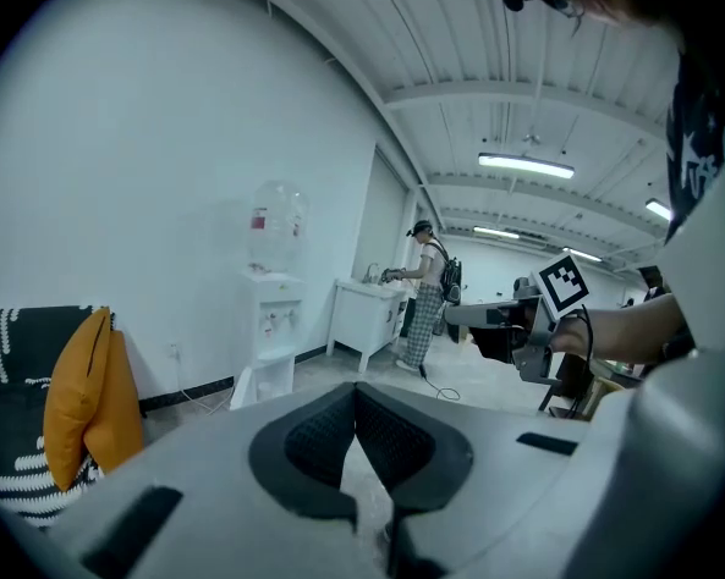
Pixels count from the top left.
distance from camera to the surface at (314, 324)?
A) 2.42 meters B) 1.65 meters
Answer: B
distance from camera to the surface at (311, 308)?
A) 4.89 meters B) 2.77 meters C) 8.63 meters D) 1.57 meters
Answer: D
distance from camera to the surface at (380, 197)?
A) 1.35 meters B) 7.98 meters C) 4.41 meters D) 2.44 meters
Answer: D
distance from camera to the surface at (219, 402)?
A) 2.02 meters B) 1.32 meters C) 3.08 meters D) 0.87 meters
Answer: D
distance from camera to the surface at (380, 213)?
A) 5.15 meters B) 2.52 meters C) 3.60 meters
Answer: B
distance from camera to the surface at (375, 284)?
A) 2.27 meters B) 1.50 meters
Answer: A
